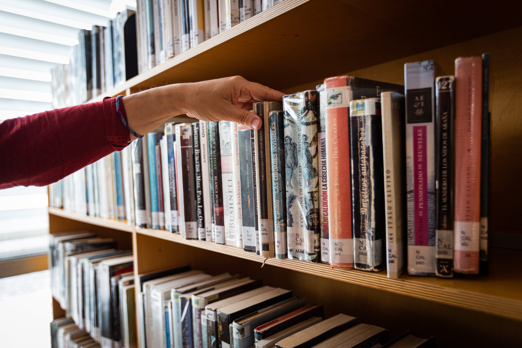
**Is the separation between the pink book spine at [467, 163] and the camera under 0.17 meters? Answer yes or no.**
No.

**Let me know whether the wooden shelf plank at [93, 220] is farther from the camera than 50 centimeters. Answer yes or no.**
Yes.

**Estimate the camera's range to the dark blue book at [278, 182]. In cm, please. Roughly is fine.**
46 centimeters.

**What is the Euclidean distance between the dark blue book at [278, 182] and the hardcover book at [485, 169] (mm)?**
217 millimeters.

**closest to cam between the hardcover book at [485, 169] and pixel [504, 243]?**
The hardcover book at [485, 169].

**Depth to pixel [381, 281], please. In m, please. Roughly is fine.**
0.38 meters.

